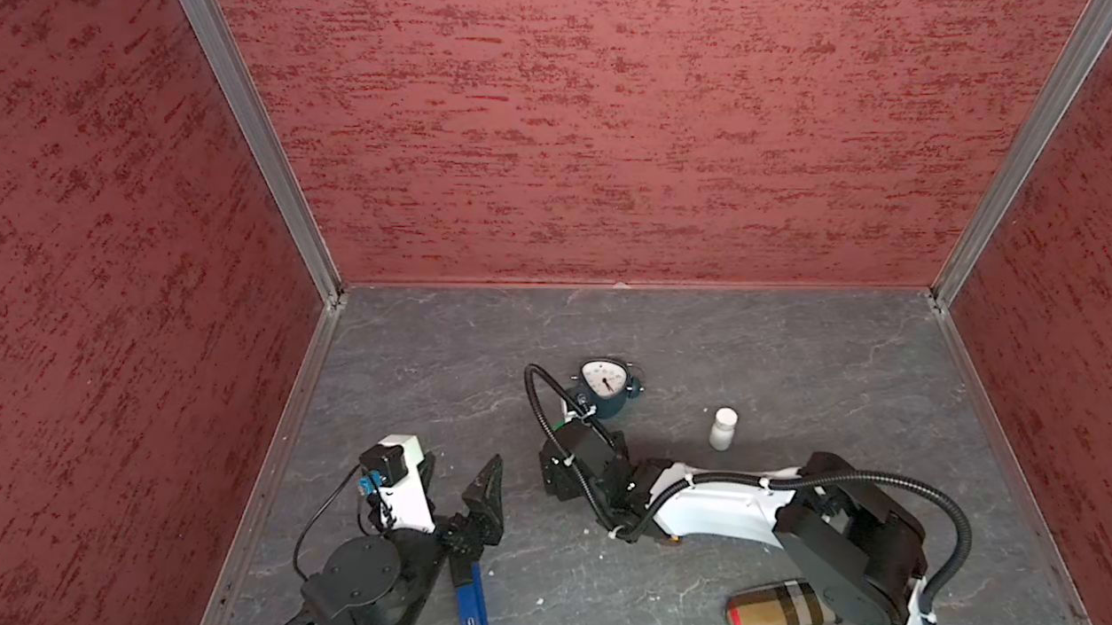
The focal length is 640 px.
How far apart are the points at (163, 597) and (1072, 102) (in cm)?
141.8
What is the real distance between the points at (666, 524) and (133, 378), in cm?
64.9
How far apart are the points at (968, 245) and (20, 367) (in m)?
1.350
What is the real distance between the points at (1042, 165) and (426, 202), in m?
1.003
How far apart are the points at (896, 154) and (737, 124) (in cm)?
27.5
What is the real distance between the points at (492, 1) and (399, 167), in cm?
33.2
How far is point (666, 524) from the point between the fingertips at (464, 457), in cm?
22.9
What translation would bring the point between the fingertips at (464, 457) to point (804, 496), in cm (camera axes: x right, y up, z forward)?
32.9, -1.1, -13.5
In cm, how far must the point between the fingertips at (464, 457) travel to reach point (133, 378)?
42.1
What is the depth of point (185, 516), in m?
0.859
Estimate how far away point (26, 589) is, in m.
0.623
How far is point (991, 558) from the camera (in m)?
0.912
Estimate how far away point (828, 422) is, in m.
1.054
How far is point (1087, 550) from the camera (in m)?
0.909
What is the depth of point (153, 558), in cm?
79.8
